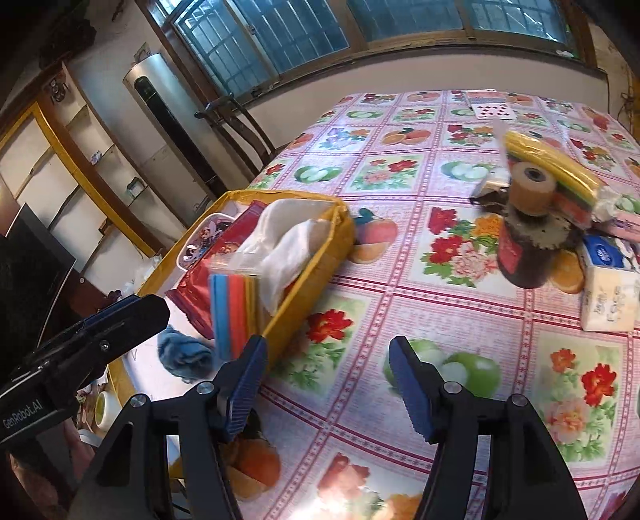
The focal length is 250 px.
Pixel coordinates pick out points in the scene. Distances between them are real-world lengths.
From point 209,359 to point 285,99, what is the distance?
1.680 meters

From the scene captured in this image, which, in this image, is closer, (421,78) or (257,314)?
(257,314)

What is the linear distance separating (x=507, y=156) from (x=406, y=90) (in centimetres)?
125.4

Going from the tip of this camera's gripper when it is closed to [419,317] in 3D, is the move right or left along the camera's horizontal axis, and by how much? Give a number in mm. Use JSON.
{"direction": "right", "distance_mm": 72}

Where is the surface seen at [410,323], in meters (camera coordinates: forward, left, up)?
(0.183, -0.066, -0.038)

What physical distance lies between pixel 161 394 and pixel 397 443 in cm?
25.0

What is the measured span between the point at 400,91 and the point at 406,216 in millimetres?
1217

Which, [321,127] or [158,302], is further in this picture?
[321,127]

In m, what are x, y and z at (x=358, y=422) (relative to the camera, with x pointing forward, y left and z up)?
(0.151, -0.022, -0.104)

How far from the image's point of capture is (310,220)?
0.224 m

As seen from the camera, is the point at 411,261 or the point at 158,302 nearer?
the point at 158,302

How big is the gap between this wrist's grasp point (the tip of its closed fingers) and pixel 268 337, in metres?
0.067

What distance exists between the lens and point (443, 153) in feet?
0.973

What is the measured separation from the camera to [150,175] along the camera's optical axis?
153.4 centimetres

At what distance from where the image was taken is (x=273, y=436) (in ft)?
0.534

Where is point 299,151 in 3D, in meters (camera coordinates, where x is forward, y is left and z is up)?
(0.445, 0.055, 0.246)

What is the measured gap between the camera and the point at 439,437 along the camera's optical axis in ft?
0.199

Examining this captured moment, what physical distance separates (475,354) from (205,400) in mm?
168

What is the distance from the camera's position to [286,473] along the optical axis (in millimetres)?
138

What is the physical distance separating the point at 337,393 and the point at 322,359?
0.033 m

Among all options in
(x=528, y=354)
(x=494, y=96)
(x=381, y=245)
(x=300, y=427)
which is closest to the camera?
(x=528, y=354)

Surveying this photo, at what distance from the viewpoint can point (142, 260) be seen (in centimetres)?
164.6

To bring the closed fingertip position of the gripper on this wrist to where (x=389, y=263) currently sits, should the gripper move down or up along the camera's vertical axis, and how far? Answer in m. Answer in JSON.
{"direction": "up", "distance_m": 0.048}

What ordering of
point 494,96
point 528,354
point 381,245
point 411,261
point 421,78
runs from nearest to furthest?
point 528,354
point 411,261
point 381,245
point 494,96
point 421,78

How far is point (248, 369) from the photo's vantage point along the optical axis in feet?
0.304

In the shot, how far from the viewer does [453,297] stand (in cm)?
18.0

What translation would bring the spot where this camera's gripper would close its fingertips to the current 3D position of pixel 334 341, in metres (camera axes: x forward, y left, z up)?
(0.071, -0.005, -0.018)
